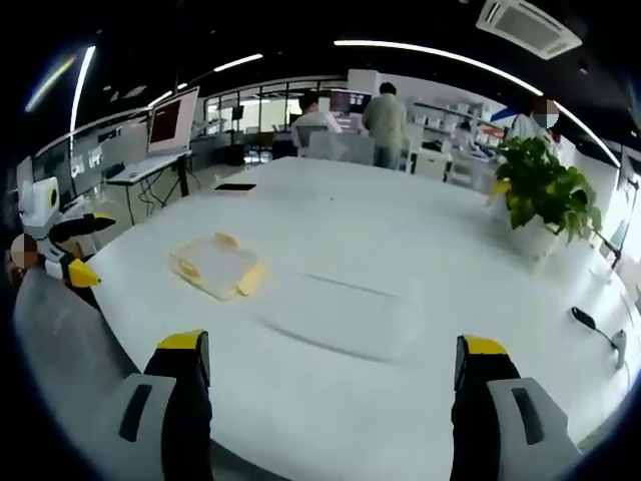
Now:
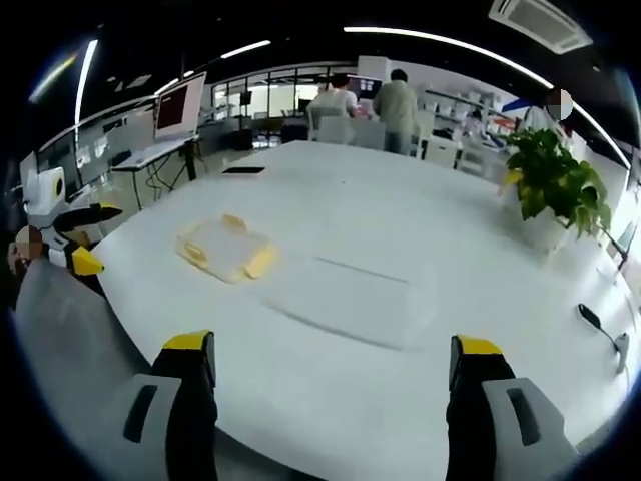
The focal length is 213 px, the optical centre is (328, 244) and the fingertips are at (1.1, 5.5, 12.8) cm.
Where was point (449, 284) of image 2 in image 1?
[438, 296]
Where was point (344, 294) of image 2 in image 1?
[333, 310]
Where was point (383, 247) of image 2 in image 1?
[372, 262]
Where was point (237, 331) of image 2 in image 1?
[231, 347]
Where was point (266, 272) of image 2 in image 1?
[257, 289]
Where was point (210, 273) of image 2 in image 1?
[203, 290]
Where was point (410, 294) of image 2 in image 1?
[399, 308]
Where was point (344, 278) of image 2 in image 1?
[333, 294]
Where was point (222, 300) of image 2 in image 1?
[215, 317]
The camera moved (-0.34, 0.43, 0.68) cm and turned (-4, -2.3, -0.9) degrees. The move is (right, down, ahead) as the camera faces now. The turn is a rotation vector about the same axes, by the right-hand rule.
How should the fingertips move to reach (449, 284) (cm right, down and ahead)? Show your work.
Match in image 1: (438, 296)
Lens distortion: too large to triangulate
Depth by eye ≈ 28.7 cm
Right of the camera ≈ 18.8 cm
Down from the camera ≈ 6.2 cm
From the fingertips = (right, down, depth) - fingertips = (18.8, 6.2, 28.7) - (1.1, 5.5, 12.8) = (17.7, 0.7, 15.9) cm
Would closing now pinch that exact spot? no
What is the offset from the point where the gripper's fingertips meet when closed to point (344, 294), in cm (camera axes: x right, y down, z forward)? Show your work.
Match in image 1: (333, 310)
Lens distortion: small
Corrected for the turn = (333, 310) rotated by (4, 2.3, 0.9) degrees = (340, 294)
Parallax in x = 340 - 344 = -4 px, too small to triangulate
Depth by eye ≈ 26.9 cm
Right of the camera ≈ 2.1 cm
Down from the camera ≈ 6.5 cm
From the fingertips = (right, down, depth) - fingertips = (2.1, 6.5, 26.9) - (1.1, 5.5, 12.8) = (1.0, 1.0, 14.1) cm
Would closing now pinch that exact spot? no
